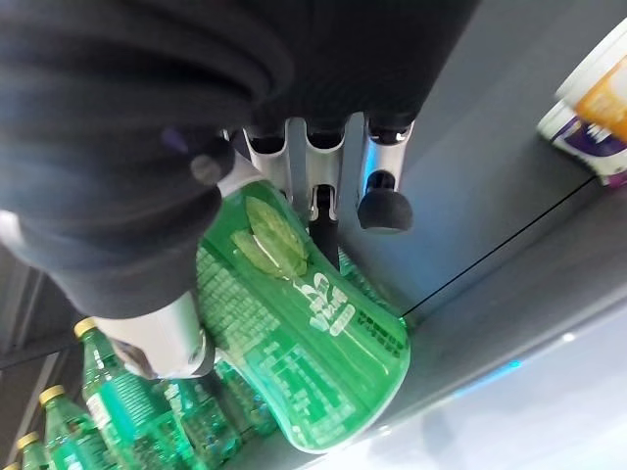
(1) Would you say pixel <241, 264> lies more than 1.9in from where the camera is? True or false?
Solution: True.
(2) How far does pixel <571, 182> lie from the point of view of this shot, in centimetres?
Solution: 30.4cm.
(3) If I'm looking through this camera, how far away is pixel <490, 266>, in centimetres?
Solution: 34.3cm.
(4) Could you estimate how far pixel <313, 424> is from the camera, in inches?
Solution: 3.9in.
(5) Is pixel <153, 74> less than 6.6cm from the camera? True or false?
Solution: True.
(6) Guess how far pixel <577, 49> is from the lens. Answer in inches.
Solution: 11.5in.
